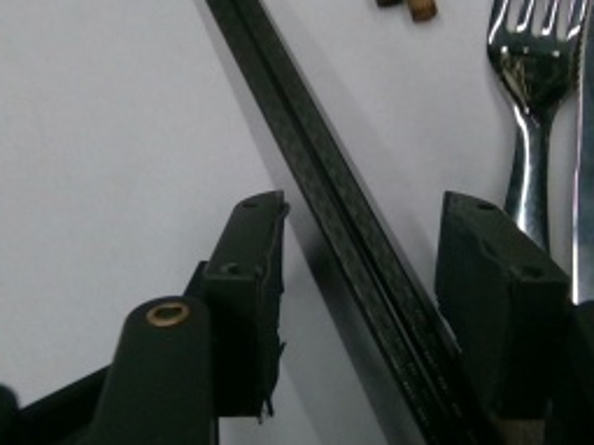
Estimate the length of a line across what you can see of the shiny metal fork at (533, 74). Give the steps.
True span ≈ 1.8 cm
Endpoints: (496, 68), (574, 81)
Span in pixels = √((574 - 496)² + (81 - 68)²) = 79 px
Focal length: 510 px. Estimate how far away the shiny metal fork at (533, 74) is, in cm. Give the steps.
Distance from the camera = focal length × true span / span in pixels = 510 × 1.8 / 79 = 11.6 cm
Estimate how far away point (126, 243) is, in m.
0.114
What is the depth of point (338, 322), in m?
0.107
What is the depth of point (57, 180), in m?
0.120
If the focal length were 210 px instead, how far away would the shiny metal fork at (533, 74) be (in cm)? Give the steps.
Distance from the camera = focal length × true span / span in pixels = 210 × 1.8 / 79 = 4.8 cm
